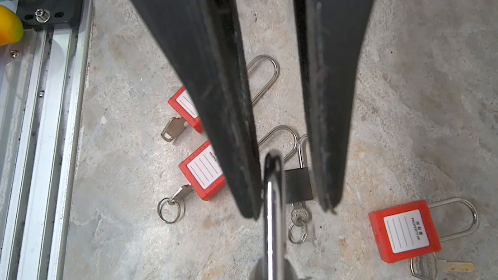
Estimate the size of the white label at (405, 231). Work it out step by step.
Actual span ≈ 3.0 cm
Edge pixels: (388, 236), (423, 226)
Apparent span = sqrt((423 - 388)^2 + (236 - 226)^2) = 36 px
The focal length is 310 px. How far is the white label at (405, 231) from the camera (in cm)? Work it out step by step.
Distance from the camera = focal length * actual span / apparent span = 310 * 3.0 / 36 = 25.8 cm
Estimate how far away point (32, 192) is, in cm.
30.5
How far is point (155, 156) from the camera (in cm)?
30.6
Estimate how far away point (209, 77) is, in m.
0.061
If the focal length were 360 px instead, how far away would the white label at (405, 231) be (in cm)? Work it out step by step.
Distance from the camera = focal length * actual span / apparent span = 360 * 3.0 / 36 = 30.0 cm
